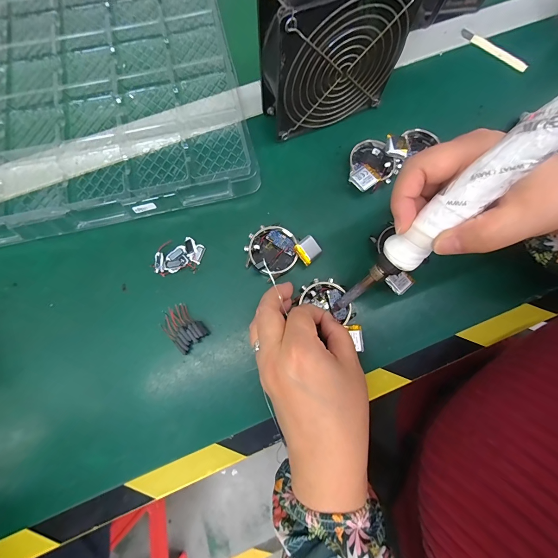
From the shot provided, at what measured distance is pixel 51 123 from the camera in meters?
0.299

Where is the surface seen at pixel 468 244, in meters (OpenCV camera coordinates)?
(0.107, -0.019, 0.162)

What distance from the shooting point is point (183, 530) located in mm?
848

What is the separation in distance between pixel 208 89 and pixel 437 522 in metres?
0.432

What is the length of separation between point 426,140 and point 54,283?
0.397 m

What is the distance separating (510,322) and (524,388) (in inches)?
2.89

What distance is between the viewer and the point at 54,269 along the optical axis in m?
0.271

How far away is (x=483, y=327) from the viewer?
0.875 ft

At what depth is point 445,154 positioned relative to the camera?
0.166 meters

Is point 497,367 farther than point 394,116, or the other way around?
point 394,116

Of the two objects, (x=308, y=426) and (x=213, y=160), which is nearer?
(x=308, y=426)

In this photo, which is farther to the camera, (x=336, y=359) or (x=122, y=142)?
(x=122, y=142)

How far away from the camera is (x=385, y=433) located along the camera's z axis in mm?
312

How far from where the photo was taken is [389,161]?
29.2cm

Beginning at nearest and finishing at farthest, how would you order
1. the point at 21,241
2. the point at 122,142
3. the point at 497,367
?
the point at 497,367 < the point at 21,241 < the point at 122,142

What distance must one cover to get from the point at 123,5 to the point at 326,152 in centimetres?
31.5

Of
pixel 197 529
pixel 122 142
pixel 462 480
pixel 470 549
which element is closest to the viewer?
pixel 470 549

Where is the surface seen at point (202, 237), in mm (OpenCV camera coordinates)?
(-73, -40, 275)

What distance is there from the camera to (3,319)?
10.29 inches

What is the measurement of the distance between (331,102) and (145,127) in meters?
0.192

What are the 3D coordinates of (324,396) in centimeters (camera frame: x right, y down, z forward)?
(2.8, 7.3, 18.0)

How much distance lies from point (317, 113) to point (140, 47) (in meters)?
0.229

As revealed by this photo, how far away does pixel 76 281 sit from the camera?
0.898 feet
